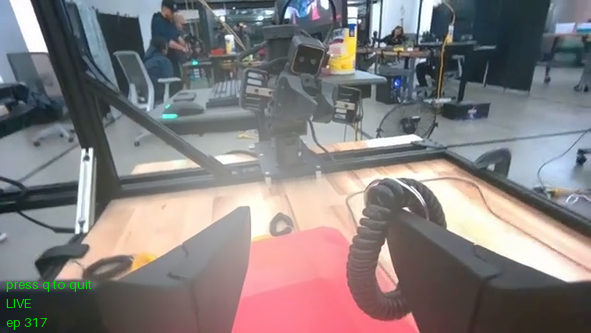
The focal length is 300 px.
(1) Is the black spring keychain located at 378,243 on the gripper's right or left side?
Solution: right
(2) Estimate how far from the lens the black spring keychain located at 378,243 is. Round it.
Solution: about 4 inches
